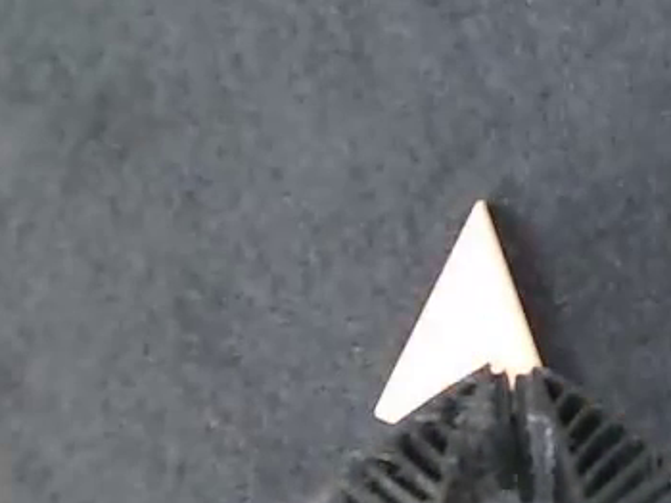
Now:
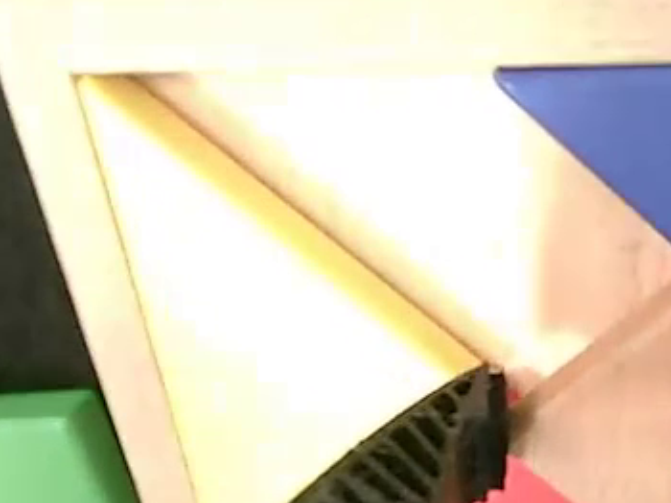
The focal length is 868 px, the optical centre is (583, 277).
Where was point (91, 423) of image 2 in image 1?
out of view
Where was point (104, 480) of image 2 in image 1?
out of view
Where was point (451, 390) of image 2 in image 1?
on the gripper
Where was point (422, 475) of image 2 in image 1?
on the gripper
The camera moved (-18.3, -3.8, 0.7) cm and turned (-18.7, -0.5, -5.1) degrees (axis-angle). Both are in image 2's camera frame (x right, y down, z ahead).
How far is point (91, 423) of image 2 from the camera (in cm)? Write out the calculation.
In image 1: out of view, so can't triangulate
Estimated depth ≈ 14.5 cm
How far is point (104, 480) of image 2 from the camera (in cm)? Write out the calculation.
In image 1: out of view, so can't triangulate
Estimated depth ≈ 14.8 cm
